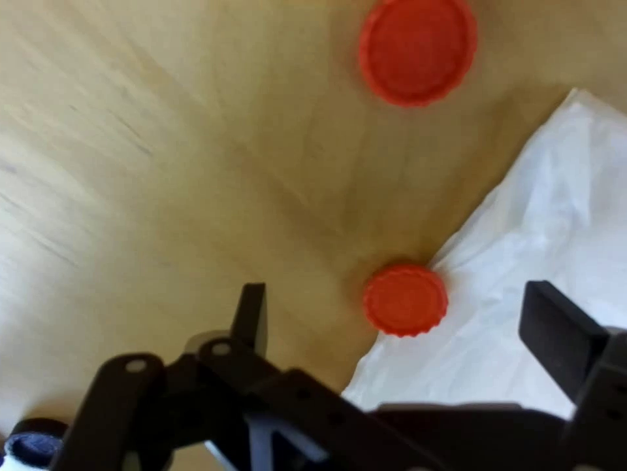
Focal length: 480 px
### What's the distance from my viewpoint to the crumpled white napkin located at (624, 209), in centimetres? Round it. Leave out the unit.
17

### Which is closer: the spot at pixel (545, 154), the spot at pixel (334, 292)?
spot at pixel (545, 154)

### The red disc located at (406, 299) and the spot at pixel (515, 353): which one is nearer to the camera?
red disc located at (406, 299)

### Estimate the camera's range to the spot at pixel (352, 205). Measure in centimetres. Round it. Leave out the unit.
17

### What is the distance between the camera and the spot at pixel (531, 177), in centimetres? Round it. Leave out the unit.
16

### Which is nearer to us in this shot, the spot at pixel (439, 120) or the spot at pixel (98, 403)?
spot at pixel (98, 403)

### Distance between the crumpled white napkin located at (624, 209) and the red disc located at (406, 299) please
Measure in centimetres. Round it. Leave out the unit.
8

